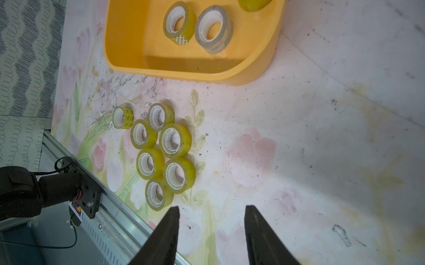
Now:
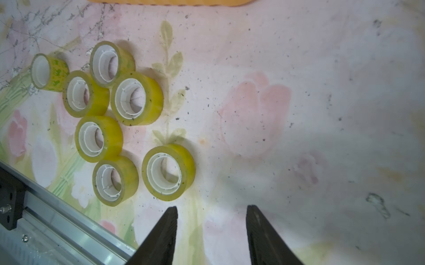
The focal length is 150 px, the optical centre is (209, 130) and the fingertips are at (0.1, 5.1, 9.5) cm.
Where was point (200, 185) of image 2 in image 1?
[214, 203]
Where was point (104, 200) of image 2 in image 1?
[151, 206]
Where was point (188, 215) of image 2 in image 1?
[206, 224]
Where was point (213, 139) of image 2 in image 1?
[223, 171]
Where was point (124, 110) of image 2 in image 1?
[166, 147]
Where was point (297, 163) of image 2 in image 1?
[281, 195]
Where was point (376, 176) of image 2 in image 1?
[339, 212]
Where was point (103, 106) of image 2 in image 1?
[153, 141]
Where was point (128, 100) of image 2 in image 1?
[169, 139]
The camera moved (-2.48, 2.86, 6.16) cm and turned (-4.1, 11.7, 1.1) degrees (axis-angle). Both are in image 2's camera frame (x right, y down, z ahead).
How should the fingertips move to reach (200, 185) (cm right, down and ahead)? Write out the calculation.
In image 1: (214, 203)
Lens distortion: small
Without the rotation = (214, 203) rotated by (4.1, -11.7, -1.1) degrees = (185, 191)
Shift in x = 185 - 200 = -15 px
Pixels from centre = 185 - 209 = -24 px
Depth = (focal length * move right - pixels from centre * move ahead) / shift = (150 * (-2.48) - (-24) * 6.16) / (-15) = (-372 - (-147.84)) / (-15) = -224.16 / (-15) = 14.9 cm
Right of the camera ≈ -0.9 cm
Down from the camera ≈ 5.1 cm
From the fingertips = (right, down, depth) - fingertips = (-0.9, 5.1, 14.9) - (0.1, 5.1, 9.5) = (-1.0, 0.0, 5.4) cm
Between the fingers? no
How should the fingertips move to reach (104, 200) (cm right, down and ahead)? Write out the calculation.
In image 1: (151, 206)
Lens distortion: small
Without the rotation = (151, 206) rotated by (4.1, -11.7, -1.1) degrees = (117, 202)
Shift in x = 117 - 104 = 13 px
Pixels from centre = 117 - 209 = -92 px
Depth = (focal length * move right - pixels from centre * move ahead) / shift = (150 * (-2.48) - (-92) * 6.16) / 13 = (-372 - (-566.72)) / 13 = 194.72 / 13 = 15.0 cm
Right of the camera ≈ -10.7 cm
Down from the camera ≈ 6.6 cm
From the fingertips = (right, down, depth) - fingertips = (-10.7, 6.6, 15.0) - (0.1, 5.1, 9.5) = (-10.8, 1.5, 5.5) cm
Between the fingers? no
